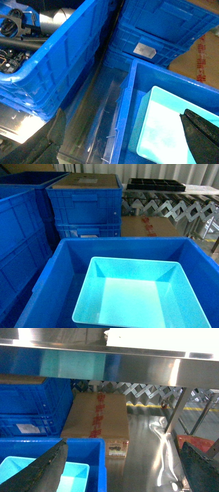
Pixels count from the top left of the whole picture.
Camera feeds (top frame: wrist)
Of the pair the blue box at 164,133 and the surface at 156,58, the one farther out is the surface at 156,58.
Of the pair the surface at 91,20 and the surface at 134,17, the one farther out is the surface at 134,17.
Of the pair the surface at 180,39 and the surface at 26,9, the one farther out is the surface at 180,39.
